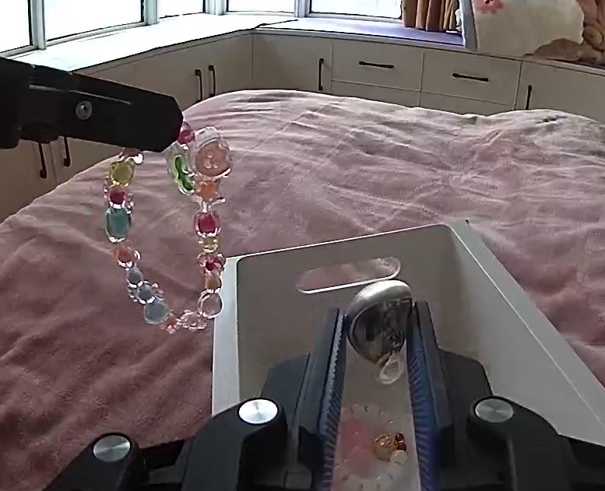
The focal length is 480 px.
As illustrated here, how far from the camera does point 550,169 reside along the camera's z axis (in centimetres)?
55.5

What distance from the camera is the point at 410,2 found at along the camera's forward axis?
194.2 centimetres

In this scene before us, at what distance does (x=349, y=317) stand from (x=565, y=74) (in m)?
1.68

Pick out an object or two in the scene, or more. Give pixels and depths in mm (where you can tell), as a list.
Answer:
- pink-white bead bracelet [371,447]
- silver pendant [379,322]: 122 mm
- white tray [255,303]: 357 mm

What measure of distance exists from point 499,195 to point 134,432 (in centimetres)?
47.4

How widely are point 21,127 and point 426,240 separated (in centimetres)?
29.9

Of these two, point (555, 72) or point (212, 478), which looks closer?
point (212, 478)

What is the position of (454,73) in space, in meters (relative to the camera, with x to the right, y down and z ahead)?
(0.538, -0.619, 1.583)

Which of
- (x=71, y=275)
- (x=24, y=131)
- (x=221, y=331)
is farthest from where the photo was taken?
(x=71, y=275)

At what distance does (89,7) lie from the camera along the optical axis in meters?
1.75

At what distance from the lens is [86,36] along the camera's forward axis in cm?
176.0

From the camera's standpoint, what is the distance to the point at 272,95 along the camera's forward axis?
89.6 cm

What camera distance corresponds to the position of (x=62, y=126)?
0.384 ft

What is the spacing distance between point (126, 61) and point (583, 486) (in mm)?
1431

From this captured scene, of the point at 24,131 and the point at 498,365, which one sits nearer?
the point at 24,131

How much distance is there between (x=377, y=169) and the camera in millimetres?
648

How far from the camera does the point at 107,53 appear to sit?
50.98 inches

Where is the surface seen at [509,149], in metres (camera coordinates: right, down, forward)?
(0.295, -0.136, 0.631)
